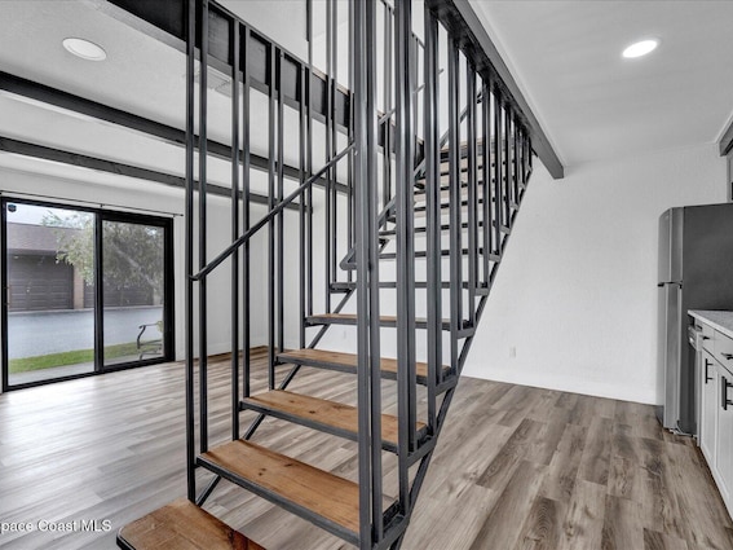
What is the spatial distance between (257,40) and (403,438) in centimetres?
204

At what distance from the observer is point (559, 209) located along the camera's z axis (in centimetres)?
418

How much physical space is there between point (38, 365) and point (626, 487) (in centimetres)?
579

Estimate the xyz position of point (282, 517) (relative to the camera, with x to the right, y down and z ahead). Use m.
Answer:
(-0.42, 1.20, 1.97)

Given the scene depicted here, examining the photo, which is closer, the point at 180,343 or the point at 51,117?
the point at 51,117

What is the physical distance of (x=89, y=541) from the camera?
1784 millimetres

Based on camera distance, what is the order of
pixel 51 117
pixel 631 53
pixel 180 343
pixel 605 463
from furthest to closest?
1. pixel 180 343
2. pixel 51 117
3. pixel 605 463
4. pixel 631 53

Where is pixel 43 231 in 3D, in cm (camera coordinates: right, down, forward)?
(-384, -52, 459)

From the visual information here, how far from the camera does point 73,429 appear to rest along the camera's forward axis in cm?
313

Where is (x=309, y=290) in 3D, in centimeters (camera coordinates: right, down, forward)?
(-34, 9, 236)

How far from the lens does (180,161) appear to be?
13.7ft

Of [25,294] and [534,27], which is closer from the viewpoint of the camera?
[534,27]

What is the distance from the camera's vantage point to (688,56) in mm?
2109

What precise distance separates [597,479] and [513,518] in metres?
0.72

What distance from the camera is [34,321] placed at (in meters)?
4.51

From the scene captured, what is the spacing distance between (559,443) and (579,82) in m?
2.37

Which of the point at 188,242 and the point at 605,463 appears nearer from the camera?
the point at 188,242

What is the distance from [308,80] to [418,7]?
1479 mm

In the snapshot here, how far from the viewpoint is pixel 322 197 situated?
20.3 ft

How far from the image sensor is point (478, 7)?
1.71m

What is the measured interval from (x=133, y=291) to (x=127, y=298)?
123 millimetres

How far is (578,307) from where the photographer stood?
4056 mm

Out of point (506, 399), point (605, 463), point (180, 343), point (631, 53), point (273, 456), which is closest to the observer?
point (273, 456)
